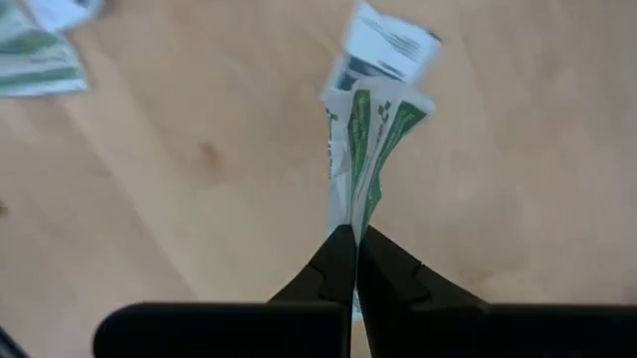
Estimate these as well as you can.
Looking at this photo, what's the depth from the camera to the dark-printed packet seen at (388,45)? 0.171 m.
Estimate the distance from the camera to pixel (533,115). 0.177 m.
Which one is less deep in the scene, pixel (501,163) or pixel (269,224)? Pixel (501,163).
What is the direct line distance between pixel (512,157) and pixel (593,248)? 0.081 m.
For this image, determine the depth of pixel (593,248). 0.197 m.
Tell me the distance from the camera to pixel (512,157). 0.185 m.
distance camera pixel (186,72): 0.188 m.
